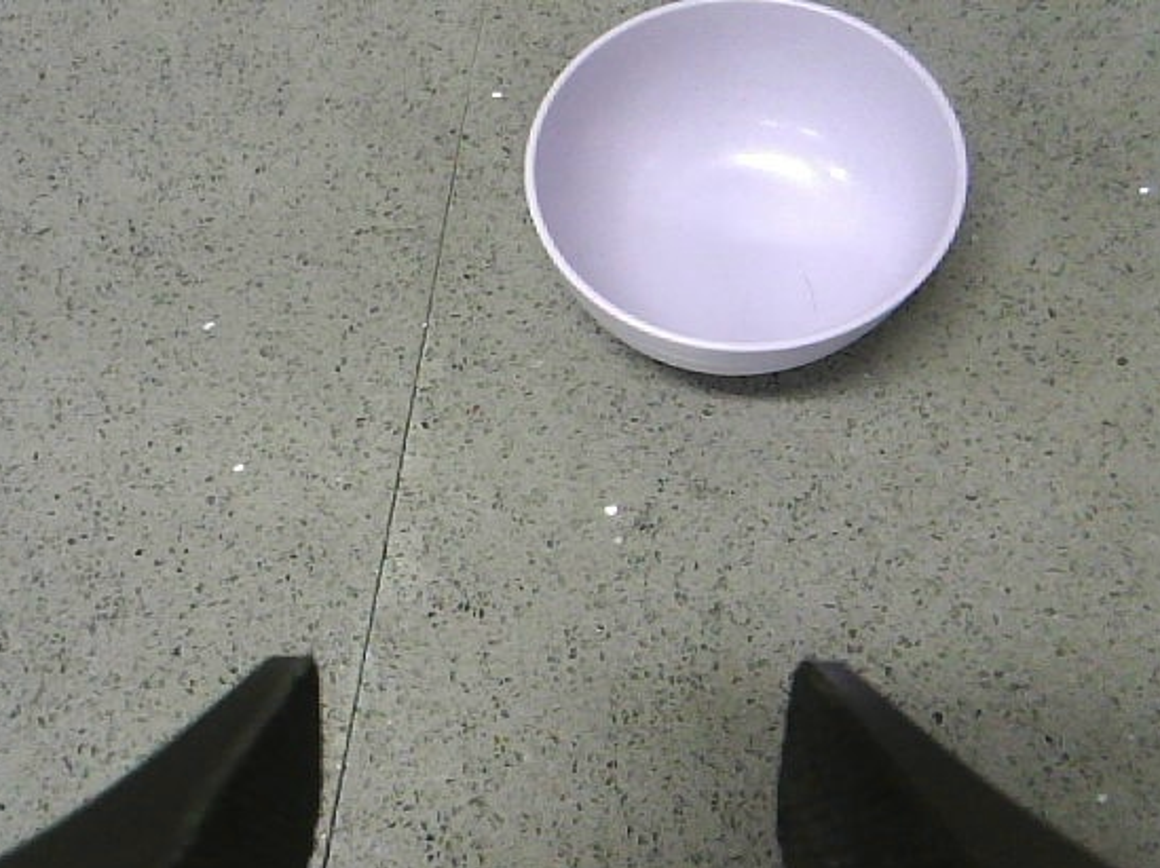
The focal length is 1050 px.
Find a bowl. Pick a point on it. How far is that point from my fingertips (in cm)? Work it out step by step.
Where the fingertips would meet: at (563, 735), depth ≈ 12.0 cm
Bowl: at (751, 163), depth ≈ 37.8 cm
Forward = object depth − fingertip depth = 37.8 − 12.0 = 25.8 cm
Right of the fingertips ≈ 6.7 cm
Down from the fingertips ≈ -14.1 cm
Distance = √(forward² + right² + down²) = √(25.8² + 6.7² + (-14.1)²) = 30.2 cm
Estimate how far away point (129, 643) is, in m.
0.343
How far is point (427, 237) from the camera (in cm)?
39.5
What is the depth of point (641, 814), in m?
0.313
